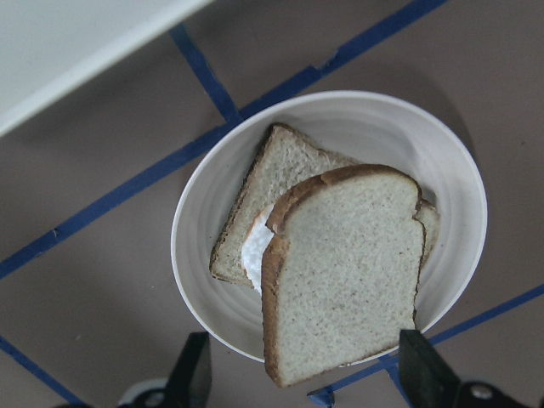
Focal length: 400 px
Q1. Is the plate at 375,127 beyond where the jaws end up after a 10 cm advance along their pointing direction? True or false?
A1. false

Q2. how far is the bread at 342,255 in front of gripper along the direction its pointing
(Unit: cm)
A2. 6.9

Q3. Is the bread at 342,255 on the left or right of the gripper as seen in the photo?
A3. right

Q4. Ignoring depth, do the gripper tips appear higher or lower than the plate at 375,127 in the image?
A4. lower

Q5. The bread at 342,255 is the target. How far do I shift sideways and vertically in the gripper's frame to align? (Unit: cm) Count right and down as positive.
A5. 2.8, -2.1

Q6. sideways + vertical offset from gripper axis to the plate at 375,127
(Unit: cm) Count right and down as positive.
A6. 4.7, -9.4

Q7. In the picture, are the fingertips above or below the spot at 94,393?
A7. above

